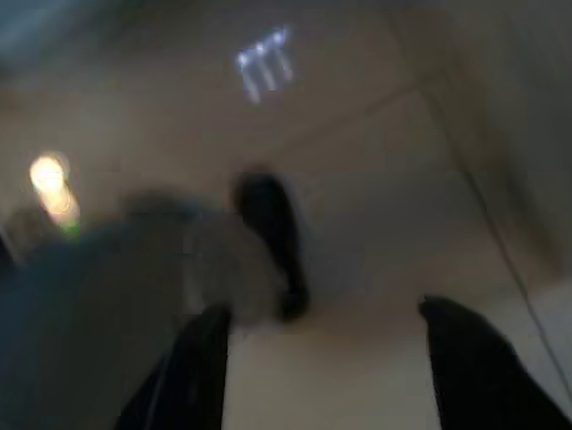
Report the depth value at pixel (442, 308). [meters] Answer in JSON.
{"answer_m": 0.105}

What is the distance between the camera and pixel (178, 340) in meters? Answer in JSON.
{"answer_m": 0.094}

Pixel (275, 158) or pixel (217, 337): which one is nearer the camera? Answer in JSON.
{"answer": "pixel (217, 337)"}

